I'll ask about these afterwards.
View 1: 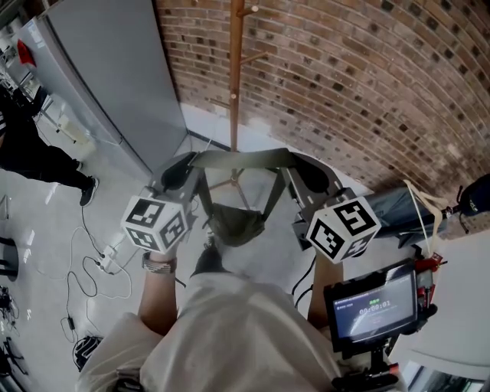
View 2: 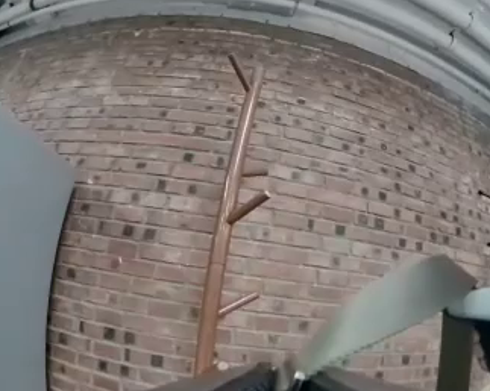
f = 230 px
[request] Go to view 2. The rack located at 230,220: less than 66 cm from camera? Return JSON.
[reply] {"result": true}
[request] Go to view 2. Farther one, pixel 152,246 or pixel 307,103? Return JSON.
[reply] {"result": "pixel 307,103"}
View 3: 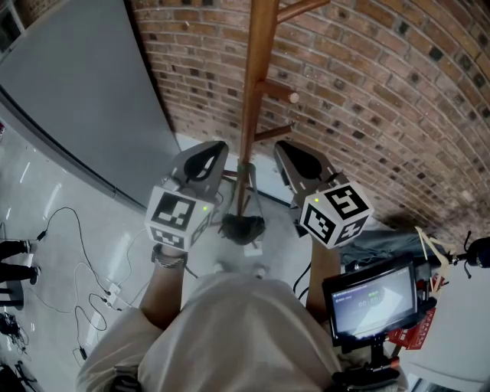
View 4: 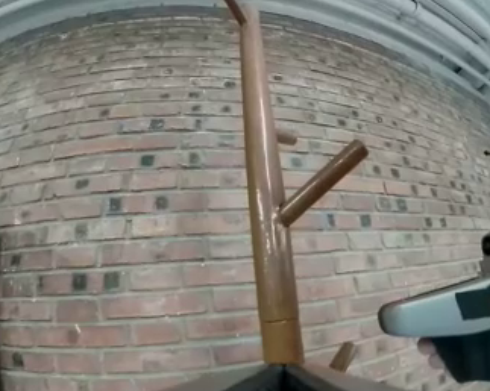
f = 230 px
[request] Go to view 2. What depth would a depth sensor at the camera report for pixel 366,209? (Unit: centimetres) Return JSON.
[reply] {"result_cm": 79.6}
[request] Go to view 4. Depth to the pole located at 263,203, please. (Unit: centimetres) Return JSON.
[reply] {"result_cm": 19.4}
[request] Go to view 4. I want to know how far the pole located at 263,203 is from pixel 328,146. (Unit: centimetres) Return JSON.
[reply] {"result_cm": 57.4}
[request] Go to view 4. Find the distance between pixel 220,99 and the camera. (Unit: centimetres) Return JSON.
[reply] {"result_cm": 71.6}
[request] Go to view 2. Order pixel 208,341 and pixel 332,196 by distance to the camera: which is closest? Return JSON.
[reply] {"result": "pixel 208,341"}
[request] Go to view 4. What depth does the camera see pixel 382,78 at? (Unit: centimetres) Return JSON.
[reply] {"result_cm": 95.3}
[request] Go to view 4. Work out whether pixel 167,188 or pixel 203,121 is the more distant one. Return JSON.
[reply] {"result": "pixel 203,121"}
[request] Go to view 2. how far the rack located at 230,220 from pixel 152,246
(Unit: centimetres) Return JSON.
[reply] {"result_cm": 44.3}
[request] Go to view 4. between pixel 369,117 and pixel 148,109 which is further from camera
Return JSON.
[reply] {"result": "pixel 369,117"}
